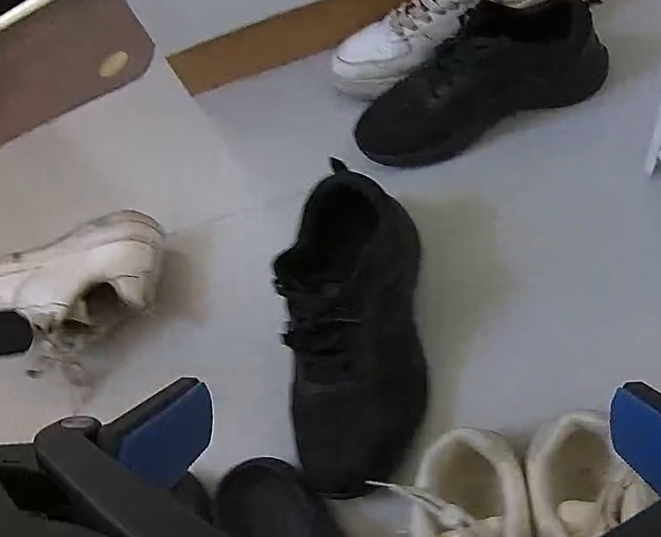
Q: Tell me if the spot at [238, 496] is nearer to the camera than 30 in.
A: Yes.
Q: Need depth of the spot at [468, 105] from the camera.
A: 23.5 in.
Q: How far does the camera sit from the spot at [387, 147]?
A: 25.1 in.
Q: Estimate how far from the lens the spot at [75, 177] is.
A: 33.7 in.
